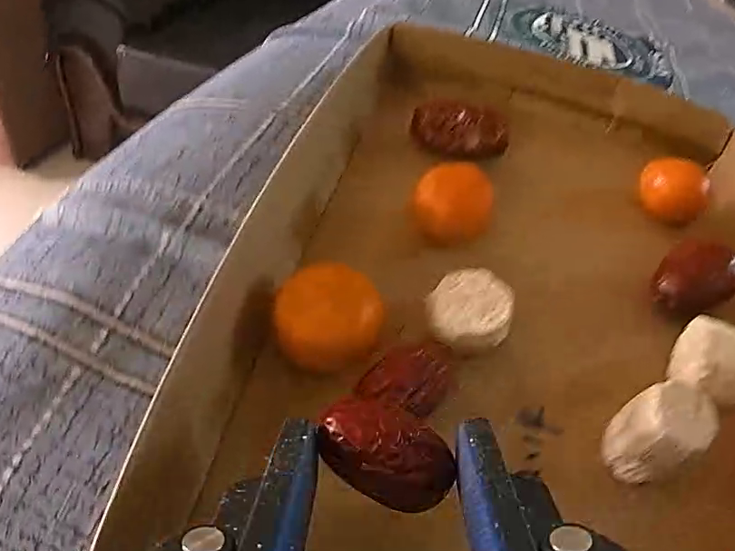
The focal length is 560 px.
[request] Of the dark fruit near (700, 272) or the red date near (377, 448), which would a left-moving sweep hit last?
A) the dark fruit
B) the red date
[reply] B
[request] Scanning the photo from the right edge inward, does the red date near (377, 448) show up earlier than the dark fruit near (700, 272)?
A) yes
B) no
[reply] B
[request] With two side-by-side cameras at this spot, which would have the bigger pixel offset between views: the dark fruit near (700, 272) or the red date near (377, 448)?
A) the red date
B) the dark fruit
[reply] A
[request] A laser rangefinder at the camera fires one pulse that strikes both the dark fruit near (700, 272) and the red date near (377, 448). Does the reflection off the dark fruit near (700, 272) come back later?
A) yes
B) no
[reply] A
